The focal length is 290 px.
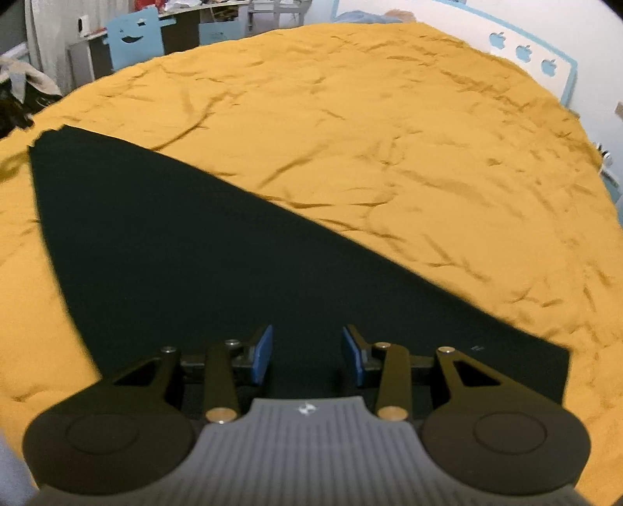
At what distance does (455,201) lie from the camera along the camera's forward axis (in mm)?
350

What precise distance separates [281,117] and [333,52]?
2.103 ft

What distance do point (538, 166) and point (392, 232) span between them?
1.670ft

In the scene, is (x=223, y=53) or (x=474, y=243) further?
(x=223, y=53)

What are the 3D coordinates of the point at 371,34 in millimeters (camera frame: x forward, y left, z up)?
(933, -265, 964)

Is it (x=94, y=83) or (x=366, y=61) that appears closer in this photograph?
(x=94, y=83)

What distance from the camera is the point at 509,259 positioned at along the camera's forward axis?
11.40 inches

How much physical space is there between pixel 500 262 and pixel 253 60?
799mm

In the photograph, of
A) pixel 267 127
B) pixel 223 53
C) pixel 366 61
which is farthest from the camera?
pixel 366 61

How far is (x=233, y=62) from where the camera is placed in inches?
25.72

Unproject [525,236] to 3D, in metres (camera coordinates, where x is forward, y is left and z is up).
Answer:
(0.316, -0.293, 0.035)

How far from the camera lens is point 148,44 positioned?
47.47 inches

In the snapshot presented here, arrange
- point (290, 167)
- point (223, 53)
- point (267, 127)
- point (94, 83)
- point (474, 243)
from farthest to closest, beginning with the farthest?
point (223, 53) → point (94, 83) → point (267, 127) → point (290, 167) → point (474, 243)

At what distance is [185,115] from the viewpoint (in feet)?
1.49

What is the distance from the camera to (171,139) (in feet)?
1.32

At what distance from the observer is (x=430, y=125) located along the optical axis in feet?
1.68

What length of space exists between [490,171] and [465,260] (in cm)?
24.8

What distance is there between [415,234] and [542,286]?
0.18 meters

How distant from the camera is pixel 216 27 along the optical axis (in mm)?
1412

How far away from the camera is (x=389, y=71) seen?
79.1 centimetres

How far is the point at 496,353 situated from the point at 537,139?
2.709 ft

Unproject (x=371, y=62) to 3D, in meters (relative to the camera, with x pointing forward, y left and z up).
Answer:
(0.821, -0.217, 0.691)

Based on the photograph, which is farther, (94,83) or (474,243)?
(94,83)
